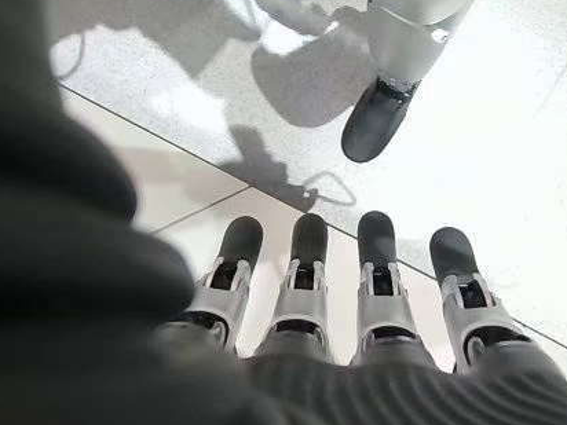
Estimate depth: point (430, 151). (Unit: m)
about 0.574m

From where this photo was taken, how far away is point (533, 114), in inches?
about 20.8in

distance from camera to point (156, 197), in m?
about 0.383m

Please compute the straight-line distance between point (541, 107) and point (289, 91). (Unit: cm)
about 34.0cm

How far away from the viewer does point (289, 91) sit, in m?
about 0.604m

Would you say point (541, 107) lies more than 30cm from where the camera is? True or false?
true

